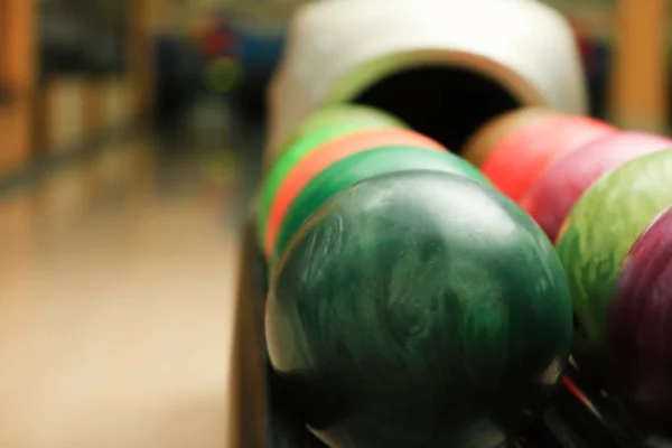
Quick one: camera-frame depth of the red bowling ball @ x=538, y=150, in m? 1.556
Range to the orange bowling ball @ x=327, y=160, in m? 1.421
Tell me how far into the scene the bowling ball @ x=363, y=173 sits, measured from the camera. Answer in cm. 130.3
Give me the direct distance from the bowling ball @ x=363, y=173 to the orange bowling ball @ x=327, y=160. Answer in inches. 4.9
